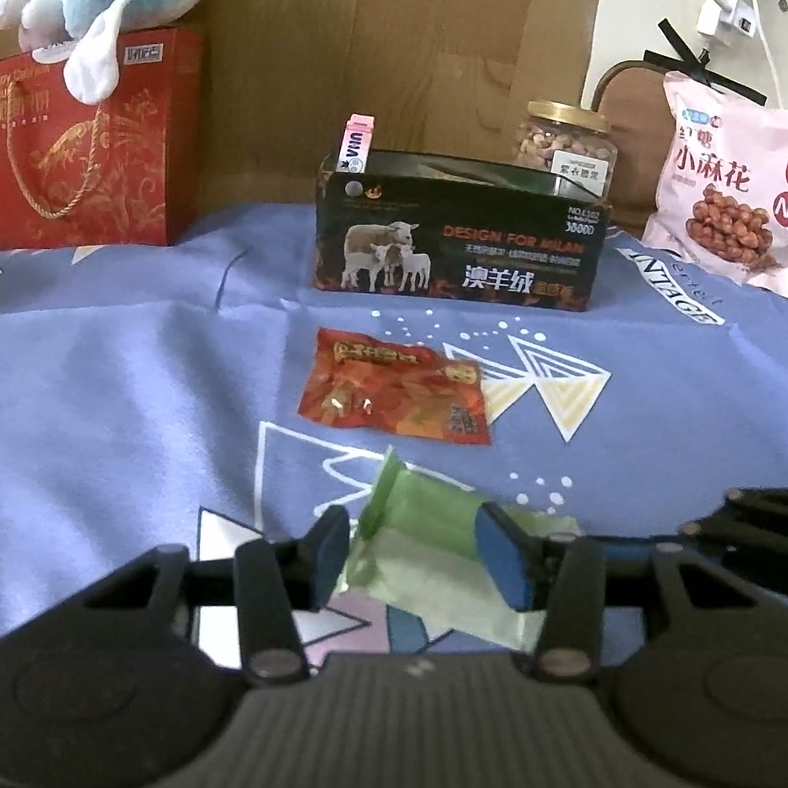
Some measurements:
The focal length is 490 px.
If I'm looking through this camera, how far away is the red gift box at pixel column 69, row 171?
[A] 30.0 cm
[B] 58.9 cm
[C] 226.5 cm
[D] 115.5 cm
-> A
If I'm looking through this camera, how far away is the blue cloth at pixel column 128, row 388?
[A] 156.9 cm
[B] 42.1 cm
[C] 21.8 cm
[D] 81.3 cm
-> C
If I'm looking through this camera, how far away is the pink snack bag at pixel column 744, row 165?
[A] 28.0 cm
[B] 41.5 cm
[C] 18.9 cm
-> B
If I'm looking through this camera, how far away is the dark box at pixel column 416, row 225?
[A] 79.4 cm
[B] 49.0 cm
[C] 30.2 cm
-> C
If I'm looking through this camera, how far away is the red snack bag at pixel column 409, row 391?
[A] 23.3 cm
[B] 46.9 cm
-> A
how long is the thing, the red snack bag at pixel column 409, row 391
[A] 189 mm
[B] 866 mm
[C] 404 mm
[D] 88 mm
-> D
